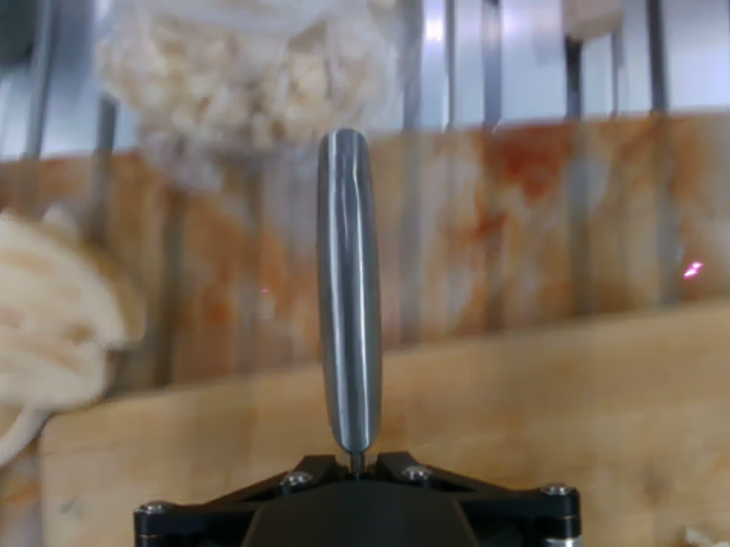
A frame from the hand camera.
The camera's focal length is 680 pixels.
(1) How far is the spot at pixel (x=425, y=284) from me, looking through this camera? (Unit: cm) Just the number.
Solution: 33.4
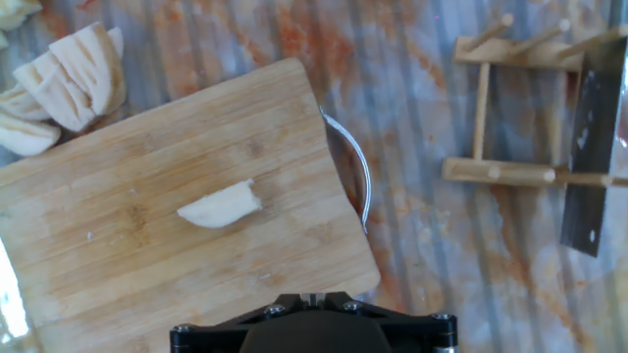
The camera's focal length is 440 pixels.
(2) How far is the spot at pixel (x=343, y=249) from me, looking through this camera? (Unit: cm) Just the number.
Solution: 43.1
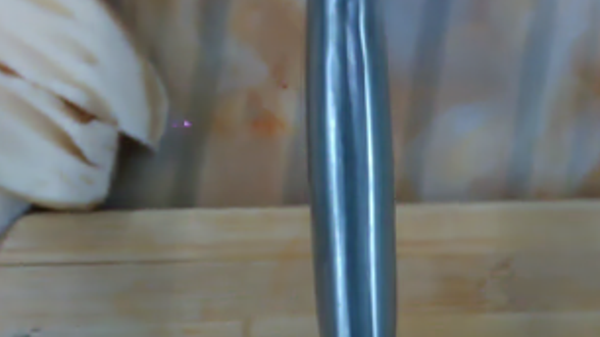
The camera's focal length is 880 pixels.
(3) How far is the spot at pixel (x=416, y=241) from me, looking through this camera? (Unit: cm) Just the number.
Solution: 30.4
